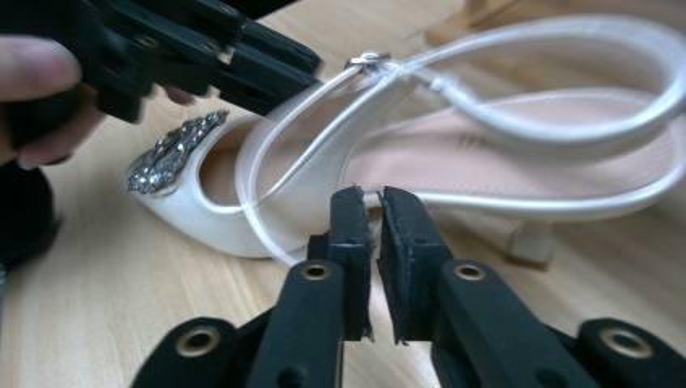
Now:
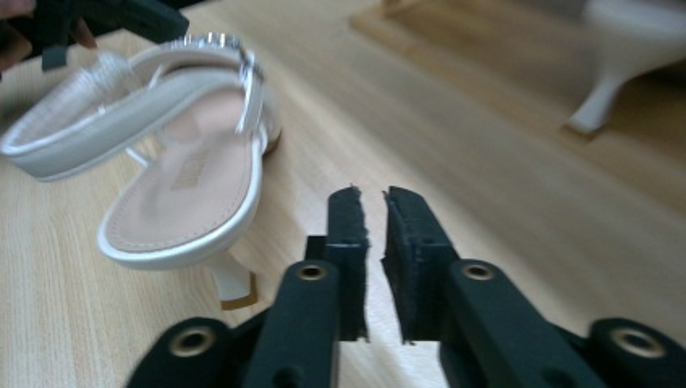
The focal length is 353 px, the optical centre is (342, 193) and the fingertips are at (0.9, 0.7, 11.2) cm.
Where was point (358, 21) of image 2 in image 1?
[436, 35]
